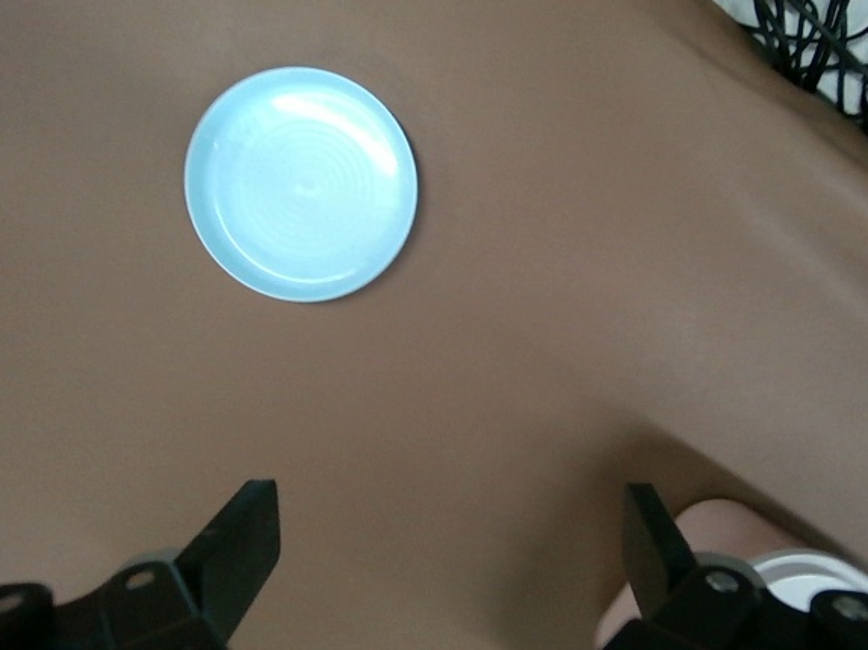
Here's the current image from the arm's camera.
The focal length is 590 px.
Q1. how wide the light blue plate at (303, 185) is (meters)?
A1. 0.185 meters

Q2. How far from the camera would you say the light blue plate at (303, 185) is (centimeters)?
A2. 48.0 centimeters

